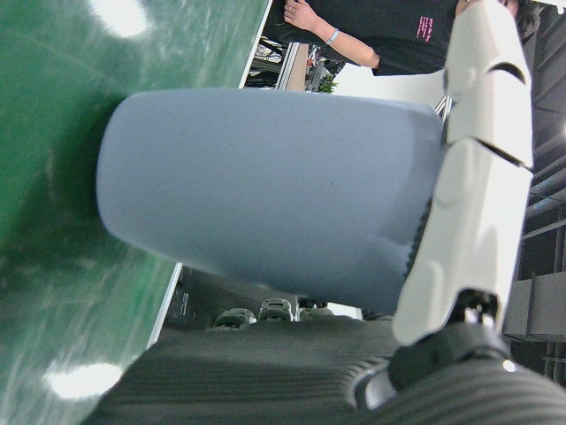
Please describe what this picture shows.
A white robotic hand with dark parts is close to a smooth pale blue, cup-shaped object above a glossy green surface, with a person in a dark shirt in the background.
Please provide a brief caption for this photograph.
Robotic hand with a pale blue cup-like object
Is distance camera to the surface at 151,264 smaller than 40 cm?
yes
How far into the scene is the cup at 265,187, counting from the camera? In cm, please.
approx. 10.7 cm
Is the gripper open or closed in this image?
The gripper appears to be partly closed around an object.
